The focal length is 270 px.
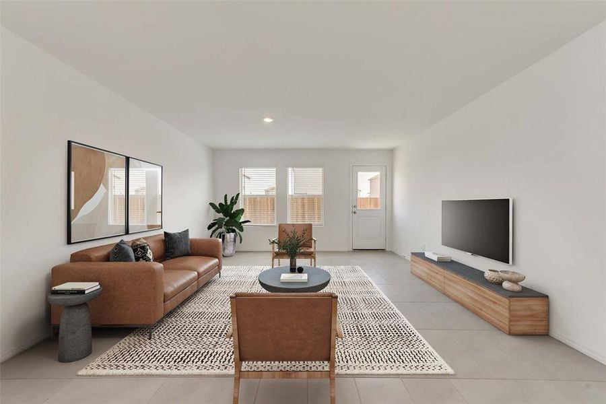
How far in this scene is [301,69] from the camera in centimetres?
281

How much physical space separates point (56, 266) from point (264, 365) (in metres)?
2.11

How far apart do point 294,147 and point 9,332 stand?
5624mm

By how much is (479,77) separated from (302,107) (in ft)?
7.14

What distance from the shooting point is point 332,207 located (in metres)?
7.06

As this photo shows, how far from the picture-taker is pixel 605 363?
7.07ft

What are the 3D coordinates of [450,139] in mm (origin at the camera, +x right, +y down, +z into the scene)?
(2360, -999, 4332)

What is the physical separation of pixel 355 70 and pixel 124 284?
3101 mm

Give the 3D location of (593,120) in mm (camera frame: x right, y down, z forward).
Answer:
(2430, -684, 2258)

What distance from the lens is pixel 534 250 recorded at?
9.12 feet

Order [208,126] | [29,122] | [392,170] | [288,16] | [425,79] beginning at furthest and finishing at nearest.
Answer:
[392,170], [208,126], [425,79], [29,122], [288,16]

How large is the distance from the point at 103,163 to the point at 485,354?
4445mm

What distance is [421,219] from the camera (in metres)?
5.34

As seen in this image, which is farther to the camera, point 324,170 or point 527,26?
point 324,170

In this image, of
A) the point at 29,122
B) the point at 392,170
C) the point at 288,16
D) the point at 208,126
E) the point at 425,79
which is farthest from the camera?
the point at 392,170

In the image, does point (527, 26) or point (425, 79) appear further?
point (425, 79)

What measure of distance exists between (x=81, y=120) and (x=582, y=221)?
4993 millimetres

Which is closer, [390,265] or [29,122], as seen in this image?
[29,122]

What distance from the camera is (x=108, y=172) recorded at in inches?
132

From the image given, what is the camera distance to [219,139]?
5.86 meters

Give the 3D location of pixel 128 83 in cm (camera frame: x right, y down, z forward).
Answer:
(-204, -139, 315)

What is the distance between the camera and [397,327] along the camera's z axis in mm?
2756

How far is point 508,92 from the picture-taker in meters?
3.11
